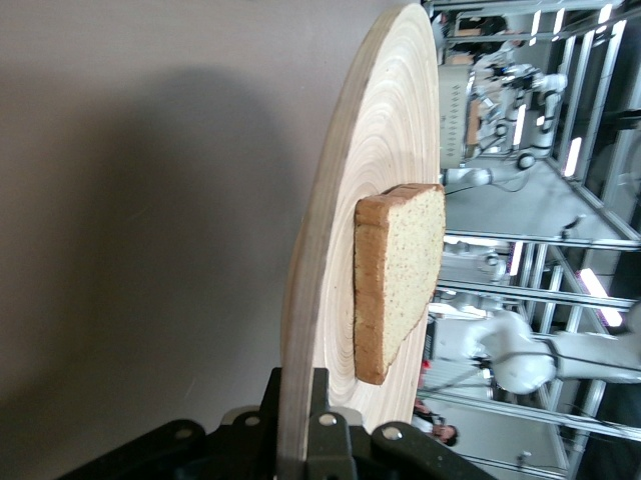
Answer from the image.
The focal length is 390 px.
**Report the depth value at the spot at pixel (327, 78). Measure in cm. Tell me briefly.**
The depth of the spot at pixel (327, 78) is 45.0 cm.

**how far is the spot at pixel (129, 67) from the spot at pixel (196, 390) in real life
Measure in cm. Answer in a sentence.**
The spot at pixel (196, 390) and the spot at pixel (129, 67) sit about 18.9 cm from each other.

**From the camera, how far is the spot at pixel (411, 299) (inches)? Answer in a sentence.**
From the viewpoint of this photo, the spot at pixel (411, 299) is 9.5 in away.

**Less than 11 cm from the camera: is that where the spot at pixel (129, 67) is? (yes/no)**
no

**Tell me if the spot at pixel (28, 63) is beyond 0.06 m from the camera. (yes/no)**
yes

